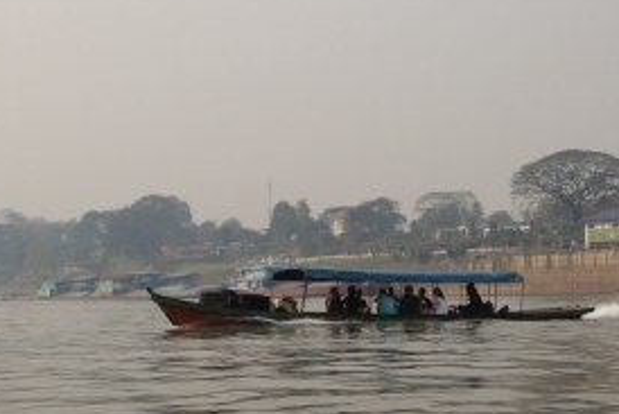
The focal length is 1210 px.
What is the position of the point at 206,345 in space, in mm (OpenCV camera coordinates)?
(-2933, 3938, 34426)

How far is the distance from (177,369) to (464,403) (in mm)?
9652

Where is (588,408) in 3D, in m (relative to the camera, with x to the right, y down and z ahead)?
(3.93, 2.84, 17.05)

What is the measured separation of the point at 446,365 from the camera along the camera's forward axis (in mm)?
25757

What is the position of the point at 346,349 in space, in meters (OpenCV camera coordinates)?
(0.95, 3.65, 30.98)

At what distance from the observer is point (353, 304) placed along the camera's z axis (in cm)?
4025

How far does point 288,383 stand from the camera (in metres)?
21.8

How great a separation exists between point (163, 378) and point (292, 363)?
3957 millimetres

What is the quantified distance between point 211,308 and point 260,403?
20.2m

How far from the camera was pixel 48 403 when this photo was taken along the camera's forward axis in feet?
63.1

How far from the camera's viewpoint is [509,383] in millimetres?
21289

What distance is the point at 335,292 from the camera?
133 feet

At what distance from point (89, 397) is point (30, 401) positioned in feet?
3.44

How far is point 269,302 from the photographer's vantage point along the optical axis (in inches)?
1535

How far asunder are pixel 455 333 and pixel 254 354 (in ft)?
32.3

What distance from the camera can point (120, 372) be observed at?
26.2 metres

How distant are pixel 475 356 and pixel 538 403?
10572 millimetres

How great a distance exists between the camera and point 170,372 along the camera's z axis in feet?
83.5
